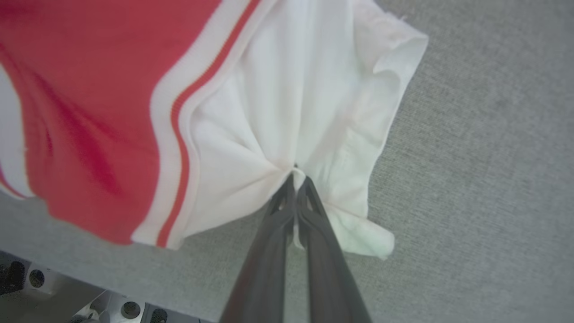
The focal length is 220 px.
Q: What's the distance from my viewpoint to the spot at x=174, y=289?
A: about 11.0 centimetres
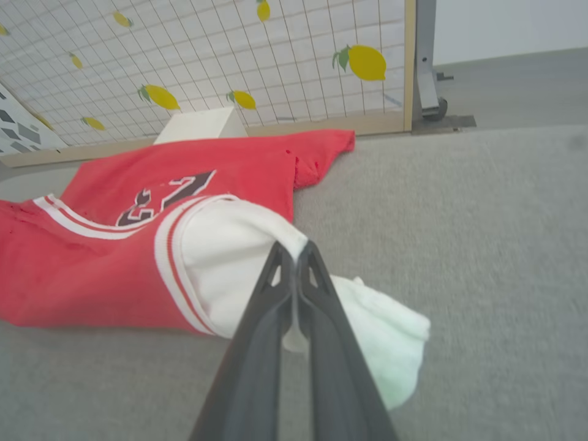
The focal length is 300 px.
Q: What's the distance from my viewpoint to the spot at x=298, y=376?
A: about 17.5 centimetres
